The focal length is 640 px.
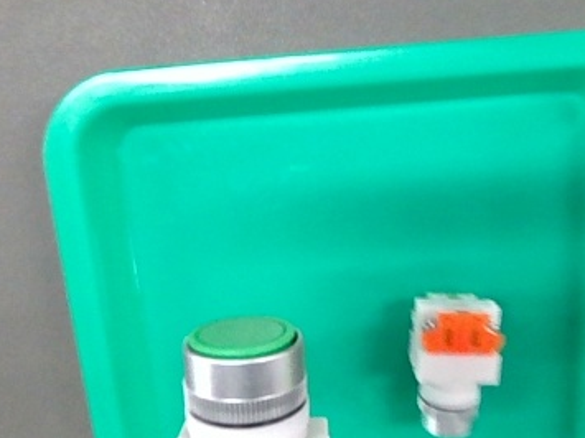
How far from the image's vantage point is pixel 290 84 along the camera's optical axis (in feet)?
0.871

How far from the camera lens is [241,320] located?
14.7 centimetres

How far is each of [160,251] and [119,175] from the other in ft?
0.131

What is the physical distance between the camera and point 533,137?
0.290 meters

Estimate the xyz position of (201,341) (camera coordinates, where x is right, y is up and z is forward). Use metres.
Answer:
(-0.020, -0.027, 0.139)

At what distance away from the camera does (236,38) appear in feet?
0.947

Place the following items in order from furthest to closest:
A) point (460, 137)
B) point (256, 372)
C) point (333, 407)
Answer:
point (333, 407) > point (460, 137) > point (256, 372)

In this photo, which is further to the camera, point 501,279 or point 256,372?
point 501,279

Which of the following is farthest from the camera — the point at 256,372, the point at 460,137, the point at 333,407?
the point at 333,407

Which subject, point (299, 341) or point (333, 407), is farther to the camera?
point (333, 407)

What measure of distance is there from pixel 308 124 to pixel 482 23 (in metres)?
0.086

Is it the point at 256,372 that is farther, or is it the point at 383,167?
the point at 383,167

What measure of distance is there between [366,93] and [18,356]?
216 mm

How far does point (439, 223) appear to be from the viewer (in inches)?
11.77

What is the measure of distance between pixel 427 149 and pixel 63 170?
6.30 inches

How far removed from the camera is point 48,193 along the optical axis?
305 mm

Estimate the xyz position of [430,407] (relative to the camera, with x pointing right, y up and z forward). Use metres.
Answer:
(0.065, -0.088, 0.292)

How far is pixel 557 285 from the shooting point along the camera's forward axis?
30.3cm

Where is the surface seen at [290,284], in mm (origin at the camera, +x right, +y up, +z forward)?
(-1, -32, 307)

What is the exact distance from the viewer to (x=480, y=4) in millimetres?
282

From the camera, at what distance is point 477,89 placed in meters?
0.279

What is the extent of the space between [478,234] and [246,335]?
0.618 feet

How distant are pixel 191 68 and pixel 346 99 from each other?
66mm
